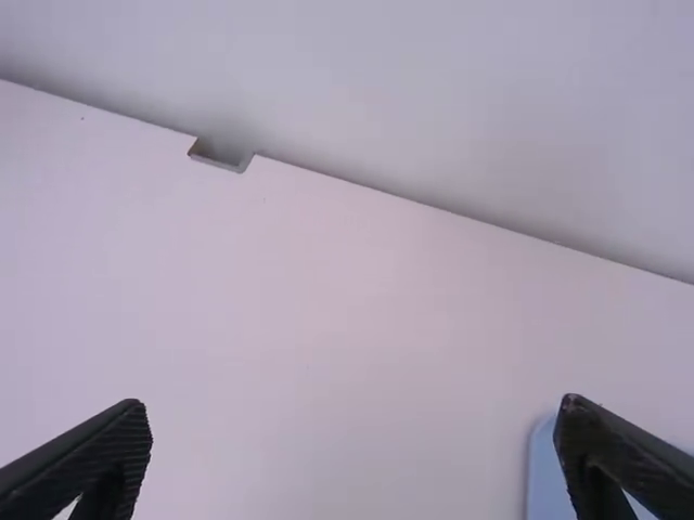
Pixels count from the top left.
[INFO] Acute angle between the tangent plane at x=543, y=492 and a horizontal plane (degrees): 1°
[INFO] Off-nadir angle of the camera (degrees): 33°
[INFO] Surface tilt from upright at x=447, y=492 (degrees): 90°
